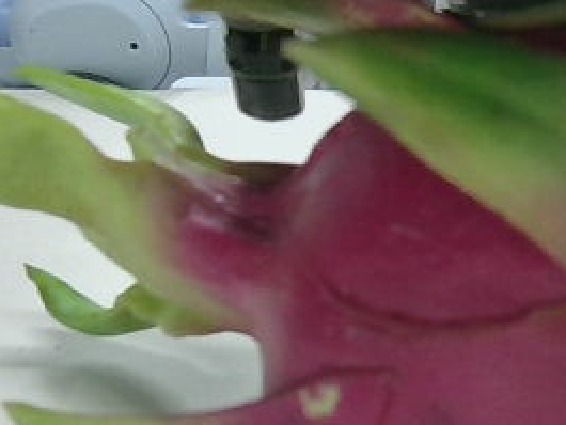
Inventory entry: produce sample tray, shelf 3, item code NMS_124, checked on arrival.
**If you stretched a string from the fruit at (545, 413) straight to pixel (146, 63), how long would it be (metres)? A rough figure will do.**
~0.41 m

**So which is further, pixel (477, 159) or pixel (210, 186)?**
pixel (210, 186)

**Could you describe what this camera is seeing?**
A pinkish-red dragon fruit with green, leaf-like scales fills much of the view, seen very close up. Behind it are a dark cylindrical object near the top and a rounded pale grey-blue object at the upper left. The image is slightly blurry.

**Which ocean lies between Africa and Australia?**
The Indian Ocean lies between Africa and Australia.

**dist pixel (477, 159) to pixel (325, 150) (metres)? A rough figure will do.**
~0.04 m

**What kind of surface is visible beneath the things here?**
A plain white or off-white surface is visible.

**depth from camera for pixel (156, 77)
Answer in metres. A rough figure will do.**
~0.51 m

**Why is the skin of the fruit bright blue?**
It isn't blue; it's pinkish-red.

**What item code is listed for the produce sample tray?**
The listed item code is NMS_124.

